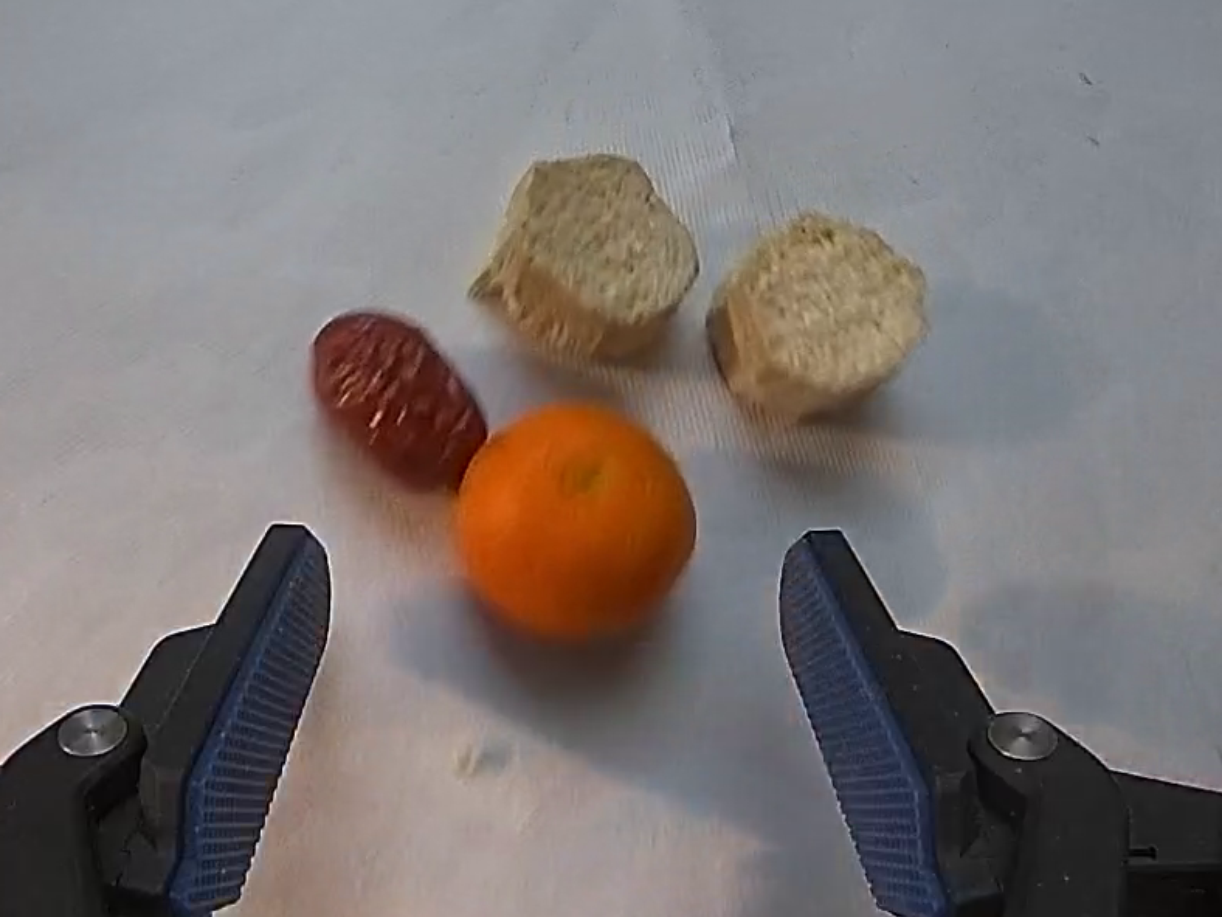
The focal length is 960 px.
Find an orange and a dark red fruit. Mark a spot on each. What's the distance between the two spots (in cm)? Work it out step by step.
Orange: at (576, 511), depth ~ 11.8 cm
Dark red fruit: at (386, 384), depth ~ 13.1 cm
Offset across the image ~ 3.0 cm
Depth offset = 13.1 - 11.8 = 1.3 cm
Distance = sqrt(offset across the image**2 + depth offset**2) = sqrt(3.0**2 + 1.3**2) = 3.3 cm
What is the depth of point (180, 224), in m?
0.152
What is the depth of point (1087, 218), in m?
0.186
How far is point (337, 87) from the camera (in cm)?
16.8
